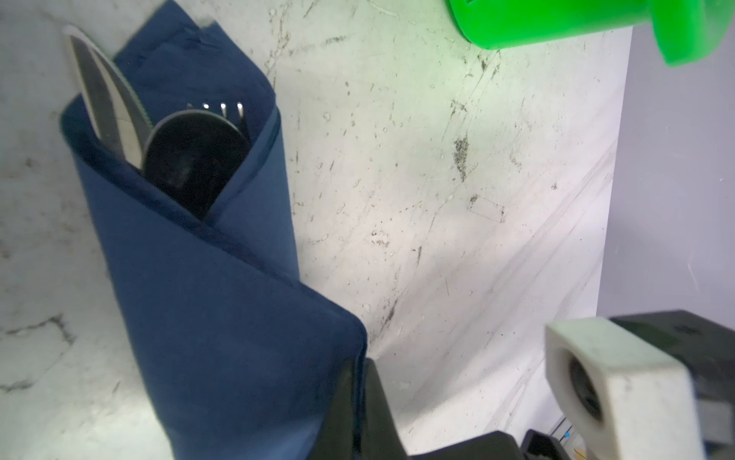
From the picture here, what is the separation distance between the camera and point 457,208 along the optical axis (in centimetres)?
18.2

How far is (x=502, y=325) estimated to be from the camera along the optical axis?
9.37 inches

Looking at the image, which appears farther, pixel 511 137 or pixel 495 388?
pixel 495 388

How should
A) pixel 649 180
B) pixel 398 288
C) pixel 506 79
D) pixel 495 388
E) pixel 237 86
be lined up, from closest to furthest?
pixel 237 86
pixel 398 288
pixel 506 79
pixel 495 388
pixel 649 180

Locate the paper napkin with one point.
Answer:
(222, 298)

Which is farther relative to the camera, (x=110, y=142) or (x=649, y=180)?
(x=649, y=180)

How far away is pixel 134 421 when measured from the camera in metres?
0.094

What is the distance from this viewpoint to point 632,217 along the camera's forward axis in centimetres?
41.2

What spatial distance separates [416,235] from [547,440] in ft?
0.392

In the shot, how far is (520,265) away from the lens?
0.244 metres

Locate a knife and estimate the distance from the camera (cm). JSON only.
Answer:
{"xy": [107, 104], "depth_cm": 7.8}

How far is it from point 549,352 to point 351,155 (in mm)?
114

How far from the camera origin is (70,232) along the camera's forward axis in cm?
8.0

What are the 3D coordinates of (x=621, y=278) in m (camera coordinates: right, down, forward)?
(0.429, 0.081, 0.426)

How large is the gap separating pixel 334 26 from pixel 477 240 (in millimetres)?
163

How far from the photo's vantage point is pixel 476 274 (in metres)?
0.205

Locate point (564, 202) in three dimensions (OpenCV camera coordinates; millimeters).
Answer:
(225, -25, 284)

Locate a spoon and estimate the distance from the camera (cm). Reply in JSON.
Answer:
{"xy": [190, 159], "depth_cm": 8.8}

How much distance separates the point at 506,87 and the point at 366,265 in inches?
6.71

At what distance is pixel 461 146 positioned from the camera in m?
0.177
